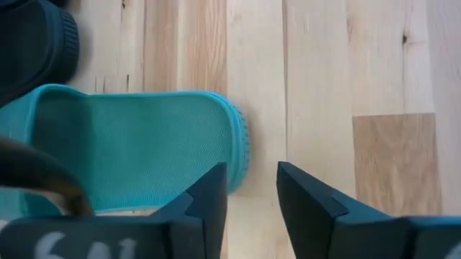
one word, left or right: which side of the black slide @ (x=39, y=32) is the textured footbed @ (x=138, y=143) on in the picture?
right

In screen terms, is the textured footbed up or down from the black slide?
down

